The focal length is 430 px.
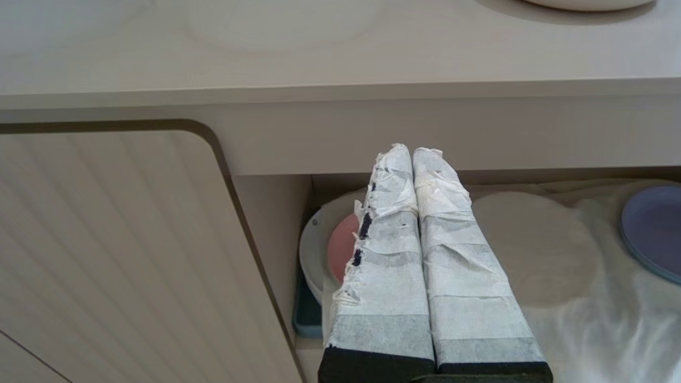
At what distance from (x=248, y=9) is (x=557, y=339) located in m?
0.642

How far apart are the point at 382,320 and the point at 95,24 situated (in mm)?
489

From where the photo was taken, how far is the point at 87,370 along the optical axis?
27.85 inches

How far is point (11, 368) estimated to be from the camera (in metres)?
0.709

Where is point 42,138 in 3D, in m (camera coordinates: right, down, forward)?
(-0.253, -0.045, 0.388)

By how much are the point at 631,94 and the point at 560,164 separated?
93 millimetres

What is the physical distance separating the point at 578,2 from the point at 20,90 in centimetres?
49.3

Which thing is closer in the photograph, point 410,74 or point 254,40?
point 410,74

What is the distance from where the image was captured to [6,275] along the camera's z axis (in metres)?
0.530

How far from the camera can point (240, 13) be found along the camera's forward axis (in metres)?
0.447

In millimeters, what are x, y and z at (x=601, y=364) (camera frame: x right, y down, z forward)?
(425, 282, 671)

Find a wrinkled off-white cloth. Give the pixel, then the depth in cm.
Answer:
[648, 336], 64.5 cm

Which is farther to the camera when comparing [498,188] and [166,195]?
[498,188]

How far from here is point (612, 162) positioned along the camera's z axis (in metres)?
0.402

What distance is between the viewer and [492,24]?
1.310ft

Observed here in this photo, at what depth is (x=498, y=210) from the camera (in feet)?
2.542

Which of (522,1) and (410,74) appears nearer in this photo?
(410,74)

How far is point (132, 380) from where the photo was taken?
72.8 centimetres
